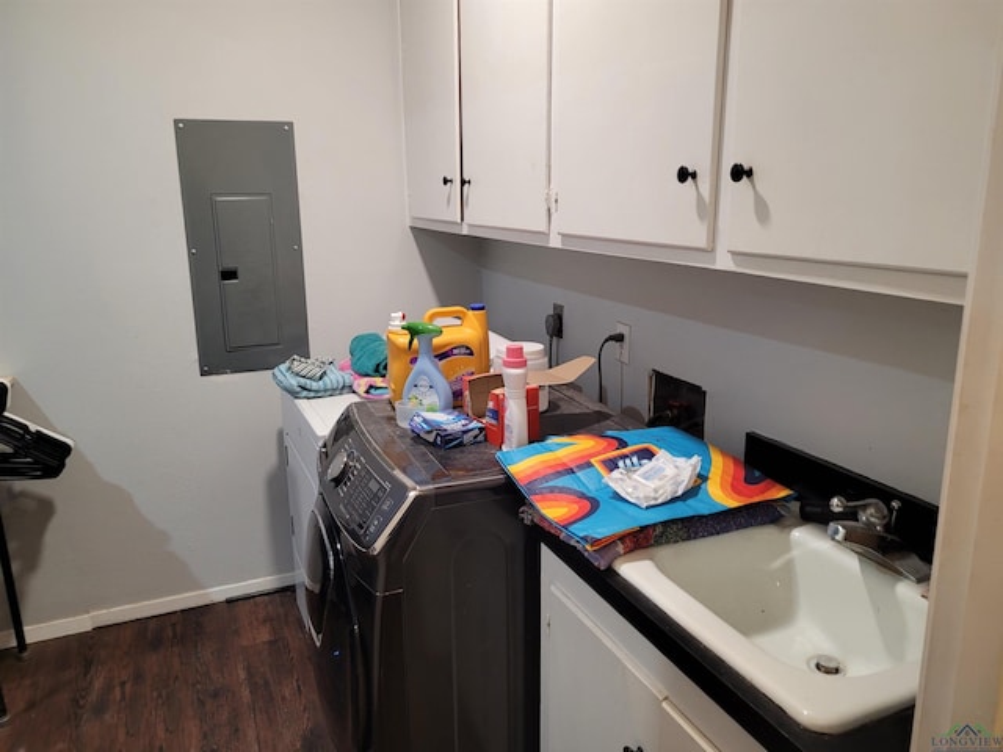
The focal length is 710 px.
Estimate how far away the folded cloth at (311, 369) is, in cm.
230.1
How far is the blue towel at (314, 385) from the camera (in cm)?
223.2
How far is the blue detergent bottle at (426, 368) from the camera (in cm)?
175.8
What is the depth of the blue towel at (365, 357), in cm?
226.0
